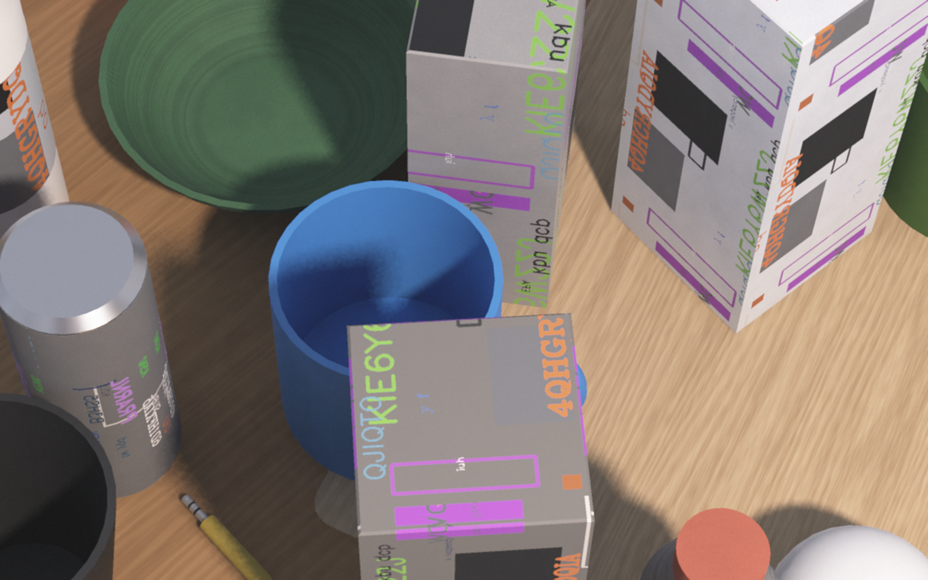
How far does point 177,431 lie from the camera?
866 millimetres

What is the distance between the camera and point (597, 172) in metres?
0.947

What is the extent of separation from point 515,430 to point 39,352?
19.3 centimetres

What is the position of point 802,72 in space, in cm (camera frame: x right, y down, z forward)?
(11.4, -7.3, 76.0)

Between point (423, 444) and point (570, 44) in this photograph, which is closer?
point (423, 444)

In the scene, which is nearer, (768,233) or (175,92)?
(768,233)

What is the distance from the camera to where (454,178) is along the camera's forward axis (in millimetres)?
841

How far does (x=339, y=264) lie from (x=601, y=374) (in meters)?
0.113

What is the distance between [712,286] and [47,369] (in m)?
0.272

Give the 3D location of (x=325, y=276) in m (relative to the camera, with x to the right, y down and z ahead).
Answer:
(-0.054, -0.005, 0.879)

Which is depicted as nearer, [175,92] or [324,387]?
[324,387]

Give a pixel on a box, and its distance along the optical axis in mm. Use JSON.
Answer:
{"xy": [498, 121], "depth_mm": 806}

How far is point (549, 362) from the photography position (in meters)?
0.675

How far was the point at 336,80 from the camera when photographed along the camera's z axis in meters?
0.966

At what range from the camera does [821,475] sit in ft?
2.871

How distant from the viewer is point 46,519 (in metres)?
0.839

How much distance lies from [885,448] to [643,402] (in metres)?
0.096

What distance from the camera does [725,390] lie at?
2.933ft

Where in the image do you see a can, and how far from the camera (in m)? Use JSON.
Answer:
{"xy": [92, 333], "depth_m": 0.758}
